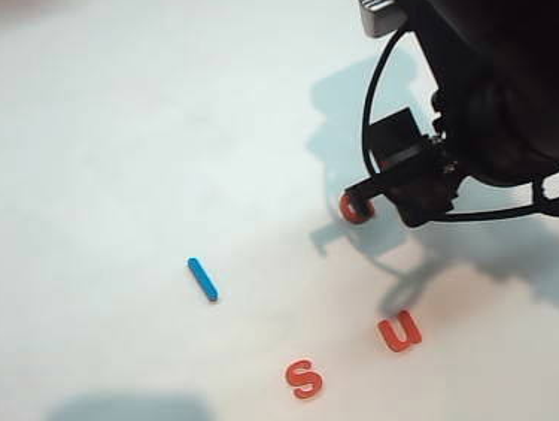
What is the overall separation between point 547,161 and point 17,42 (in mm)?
377

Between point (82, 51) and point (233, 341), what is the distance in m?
0.235

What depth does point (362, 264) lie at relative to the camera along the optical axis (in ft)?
1.475

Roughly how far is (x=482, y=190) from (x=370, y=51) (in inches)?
5.25

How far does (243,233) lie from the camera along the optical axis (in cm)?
45.4

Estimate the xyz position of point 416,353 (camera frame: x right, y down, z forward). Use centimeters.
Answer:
(8.9, 9.2, 42.8)

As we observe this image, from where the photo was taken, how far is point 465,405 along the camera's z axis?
1.367ft

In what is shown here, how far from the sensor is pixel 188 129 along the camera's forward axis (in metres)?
0.482

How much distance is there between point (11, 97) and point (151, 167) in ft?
0.355

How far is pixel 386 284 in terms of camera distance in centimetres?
44.5

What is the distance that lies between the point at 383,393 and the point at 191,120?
229 mm

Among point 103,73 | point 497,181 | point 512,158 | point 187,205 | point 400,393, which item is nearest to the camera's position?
point 512,158

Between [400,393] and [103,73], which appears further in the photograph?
[103,73]

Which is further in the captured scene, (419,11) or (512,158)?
(419,11)

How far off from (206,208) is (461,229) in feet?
0.575

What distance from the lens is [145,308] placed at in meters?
0.432

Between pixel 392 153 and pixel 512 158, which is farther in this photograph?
pixel 392 153

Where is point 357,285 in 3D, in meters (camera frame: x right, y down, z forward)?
(0.051, 0.050, 0.444)

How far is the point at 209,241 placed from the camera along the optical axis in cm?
45.2

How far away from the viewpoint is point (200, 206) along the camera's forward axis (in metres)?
0.460

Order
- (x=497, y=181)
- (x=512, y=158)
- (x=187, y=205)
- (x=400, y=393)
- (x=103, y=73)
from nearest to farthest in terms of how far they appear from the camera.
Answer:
1. (x=512, y=158)
2. (x=497, y=181)
3. (x=400, y=393)
4. (x=187, y=205)
5. (x=103, y=73)

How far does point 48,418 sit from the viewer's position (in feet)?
1.327

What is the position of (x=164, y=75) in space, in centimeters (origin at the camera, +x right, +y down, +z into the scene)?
(-8.1, -9.5, 49.6)
